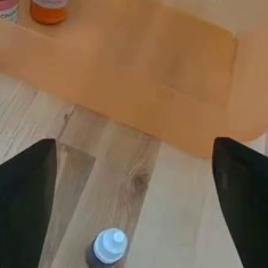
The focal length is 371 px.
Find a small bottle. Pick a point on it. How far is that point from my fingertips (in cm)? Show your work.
Where the fingertips would meet: pixel (138, 157), depth ≈ 11.0 cm
Small bottle: pixel (107, 249), depth ≈ 20.8 cm
Ahead = object depth − fingertip depth = 20.8 − 11.0 = 9.8 cm
Right of the fingertips ≈ -0.8 cm
Down from the fingertips ≈ 6.9 cm
Distance = √(ahead² + right² + down²) = √(9.8² + (-0.8)² + 6.9²) = 12.0 cm
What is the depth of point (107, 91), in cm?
28.0
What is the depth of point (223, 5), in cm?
39.2
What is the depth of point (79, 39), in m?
0.350
